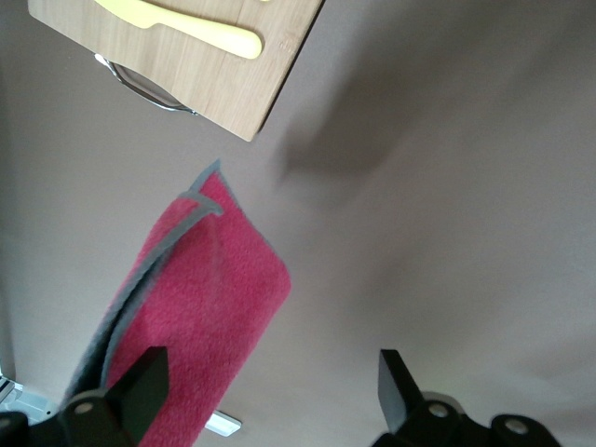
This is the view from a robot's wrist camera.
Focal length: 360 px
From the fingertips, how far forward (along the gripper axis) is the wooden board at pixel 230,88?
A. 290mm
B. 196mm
B
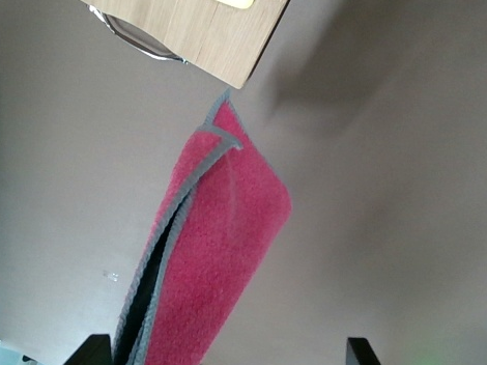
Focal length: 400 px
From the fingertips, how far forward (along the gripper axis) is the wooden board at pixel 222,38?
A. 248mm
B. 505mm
A
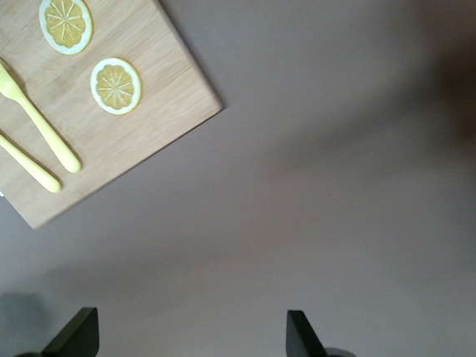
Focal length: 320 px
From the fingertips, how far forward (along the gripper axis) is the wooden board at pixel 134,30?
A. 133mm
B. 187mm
B
